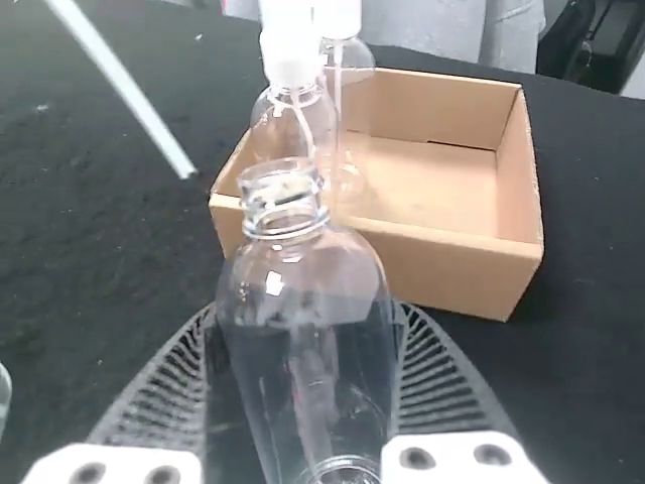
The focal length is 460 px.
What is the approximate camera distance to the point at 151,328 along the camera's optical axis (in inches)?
9.22

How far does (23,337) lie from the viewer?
233 mm

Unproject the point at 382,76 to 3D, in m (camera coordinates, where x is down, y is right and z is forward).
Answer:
(-0.108, 0.044, 0.306)

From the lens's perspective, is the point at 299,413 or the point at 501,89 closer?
the point at 299,413

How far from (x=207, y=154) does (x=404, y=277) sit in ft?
0.580

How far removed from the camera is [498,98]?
0.289 metres

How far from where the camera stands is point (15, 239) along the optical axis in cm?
28.1

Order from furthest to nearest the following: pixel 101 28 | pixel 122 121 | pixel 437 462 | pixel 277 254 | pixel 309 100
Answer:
1. pixel 101 28
2. pixel 122 121
3. pixel 309 100
4. pixel 277 254
5. pixel 437 462

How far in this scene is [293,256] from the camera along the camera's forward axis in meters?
0.102

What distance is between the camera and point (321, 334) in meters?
0.103

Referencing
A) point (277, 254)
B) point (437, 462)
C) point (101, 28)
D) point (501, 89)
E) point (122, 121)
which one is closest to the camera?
point (437, 462)

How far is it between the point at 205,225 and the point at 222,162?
0.060 meters

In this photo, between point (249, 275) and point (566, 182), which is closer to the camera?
point (249, 275)

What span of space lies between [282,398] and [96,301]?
0.176 metres

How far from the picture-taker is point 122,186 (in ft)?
1.013

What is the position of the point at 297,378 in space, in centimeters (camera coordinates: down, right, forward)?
(3.3, -0.5, 10.7)

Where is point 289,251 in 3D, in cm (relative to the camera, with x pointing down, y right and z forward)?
(0.3, -0.6, 10.1)

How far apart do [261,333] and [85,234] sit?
0.219 m

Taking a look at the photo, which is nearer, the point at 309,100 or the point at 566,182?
the point at 309,100

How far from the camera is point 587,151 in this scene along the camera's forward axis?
317 millimetres

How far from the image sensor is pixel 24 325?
0.238 m

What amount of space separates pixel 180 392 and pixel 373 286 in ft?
0.159

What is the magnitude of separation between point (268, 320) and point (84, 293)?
188 millimetres
